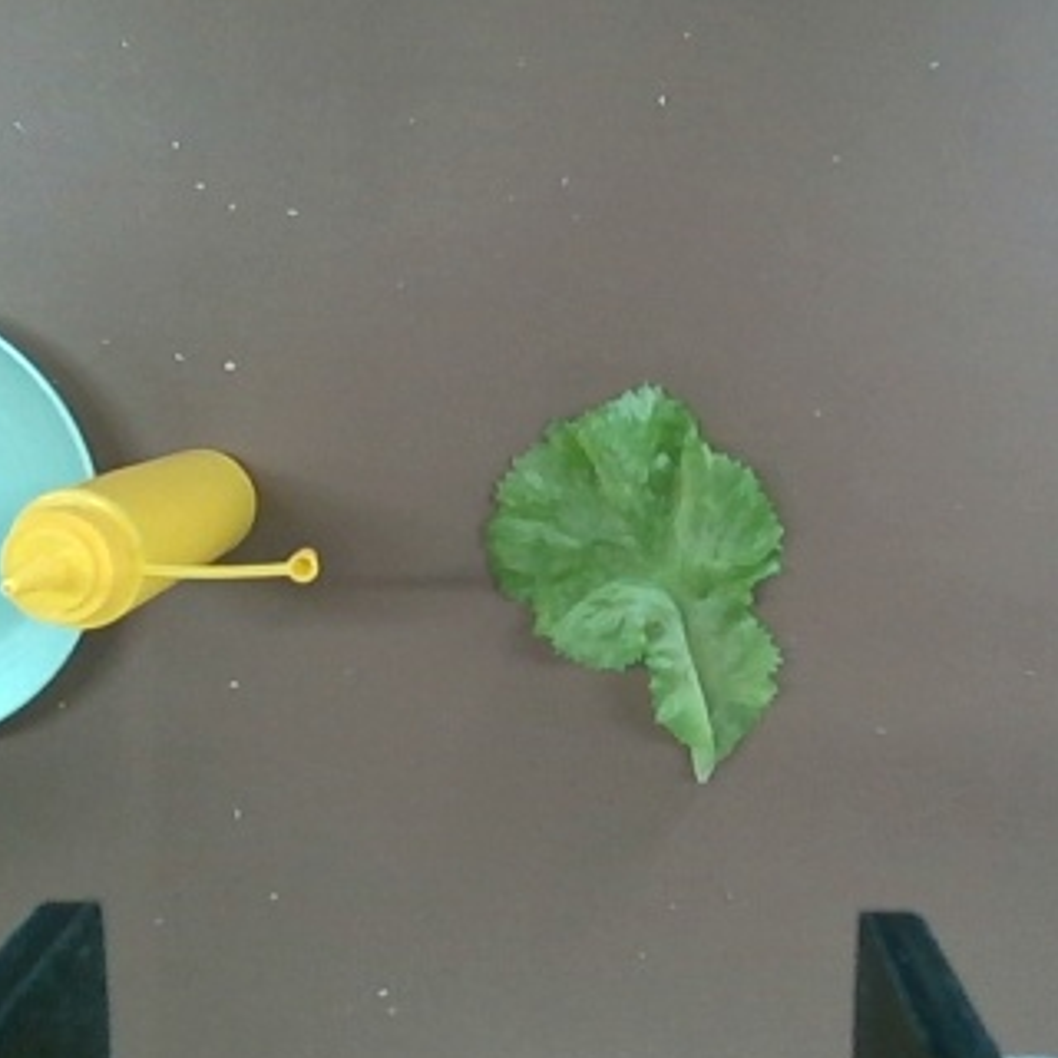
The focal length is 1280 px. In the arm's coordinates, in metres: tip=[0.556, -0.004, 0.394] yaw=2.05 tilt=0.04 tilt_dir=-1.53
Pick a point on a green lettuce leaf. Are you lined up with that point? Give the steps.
Green lettuce leaf: pixel (629, 533)
Spot straight below the gripper: (576, 525)
Error right in the picture ≈ 0.023 m
Error up in the picture ≈ -0.004 m
Picture right, in the arm's axes = (cos(yaw), sin(yaw)) = (cos(2.05), sin(2.05)) = (-0.461, 0.887)
Picture up, in the arm's axes = (-sin(yaw), cos(yaw)) = (-0.887, -0.461)
Move = error right × picture right + error up × picture up = 0.023 × (-0.461, 0.887) + (-0.004) × (-0.887, -0.461) = (-0.007, 0.022) m
New position = tip + move = (0.556, -0.004) + (-0.007, 0.022) = (0.549, 0.018) m
Length of the move = √((-0.007)² + 0.022²) = 0.023 m
Lined up (within 0.02 m)? 0.023 ≥ 0.02, so no
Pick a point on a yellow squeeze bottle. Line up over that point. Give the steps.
Yellow squeeze bottle: pixel (110, 543)
Spot straight below the gripper: (576, 525)
Error right in the picture ≈ -0.146 m
Error up in the picture ≈ 0.015 m
Picture right, in the arm's axes = (cos(yaw), sin(yaw)) = (cos(2.05), sin(2.05)) = (-0.461, 0.887)
Picture up, in the arm's axes = (-sin(yaw), cos(yaw)) = (-0.887, -0.461)
Move = error right × picture right + error up × picture up = -0.146 × (-0.461, 0.887) + 0.015 × (-0.887, -0.461) = (0.054, -0.136) m
New position = tip + move = (0.556, -0.004) + (0.054, -0.136) = (0.610, -0.140) m
Length of the move = √(0.054² + (-0.136)²) = 0.146 m
Lined up before the move (within 0.02 m)? 0.146 ≥ 0.02, so no
